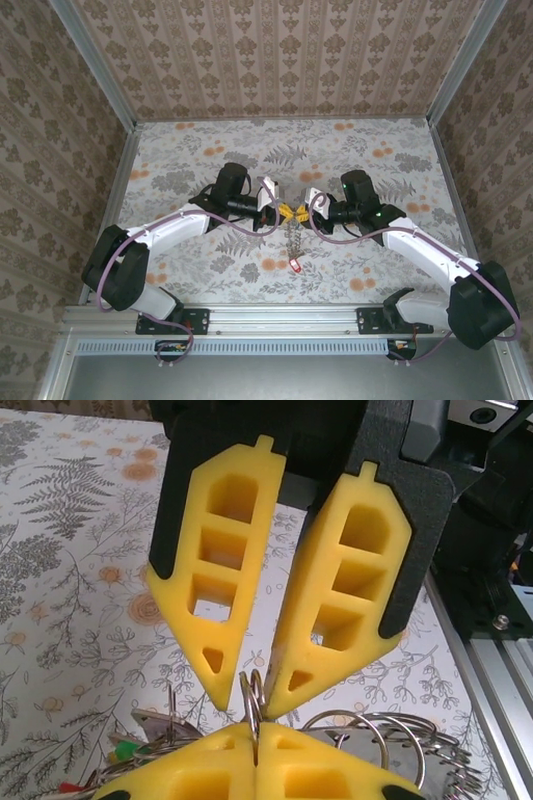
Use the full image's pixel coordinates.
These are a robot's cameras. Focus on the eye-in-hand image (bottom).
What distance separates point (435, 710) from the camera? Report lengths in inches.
~12.2 in.

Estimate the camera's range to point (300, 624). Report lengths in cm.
~9.6 cm.

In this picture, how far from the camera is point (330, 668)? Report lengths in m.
~0.098 m.

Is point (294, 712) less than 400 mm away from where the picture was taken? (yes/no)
Yes.

